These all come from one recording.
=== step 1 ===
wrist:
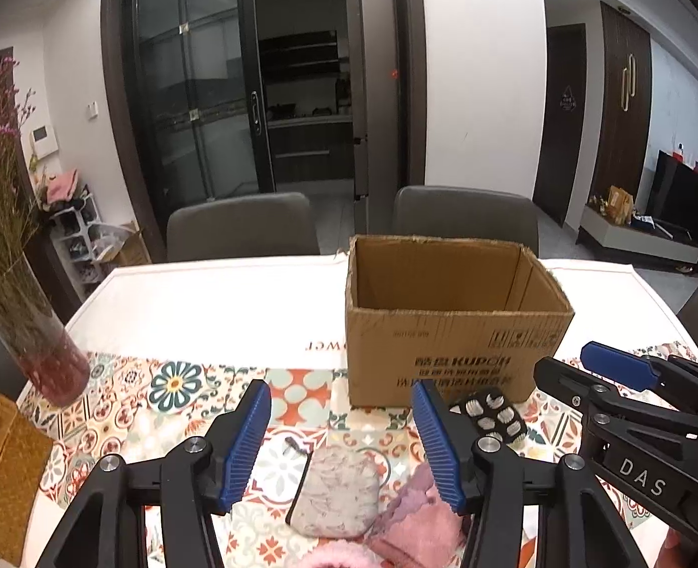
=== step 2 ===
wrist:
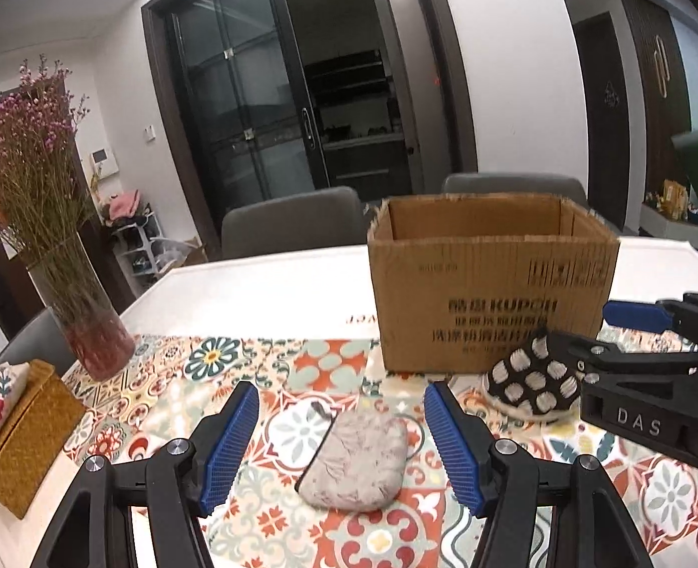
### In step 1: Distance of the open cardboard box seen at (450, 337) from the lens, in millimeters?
Approximately 266 millimeters.

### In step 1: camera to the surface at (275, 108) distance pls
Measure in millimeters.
Close to 2975 millimeters.

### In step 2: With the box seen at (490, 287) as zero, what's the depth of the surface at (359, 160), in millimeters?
Roughly 2400 millimeters farther from the camera.

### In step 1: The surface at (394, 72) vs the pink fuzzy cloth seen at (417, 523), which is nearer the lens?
That would be the pink fuzzy cloth seen at (417, 523).

